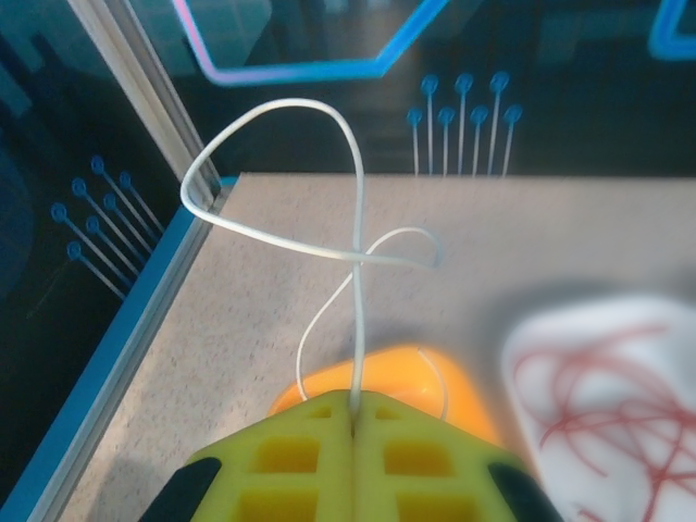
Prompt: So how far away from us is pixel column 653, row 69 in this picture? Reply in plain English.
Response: Approximately 40.6 cm.

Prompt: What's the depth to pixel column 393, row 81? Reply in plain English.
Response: 46.9 cm or so.

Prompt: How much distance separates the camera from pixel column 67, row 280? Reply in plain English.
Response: About 44.1 cm.

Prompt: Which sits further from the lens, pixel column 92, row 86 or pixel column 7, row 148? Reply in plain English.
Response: The more distant is pixel column 92, row 86.

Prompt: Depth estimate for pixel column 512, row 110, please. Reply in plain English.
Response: Depth: 46.6 cm.

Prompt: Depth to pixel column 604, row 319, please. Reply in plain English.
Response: Somewhere near 34.5 cm.

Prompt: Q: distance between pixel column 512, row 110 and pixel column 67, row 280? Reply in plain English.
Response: About 51.4 cm apart.

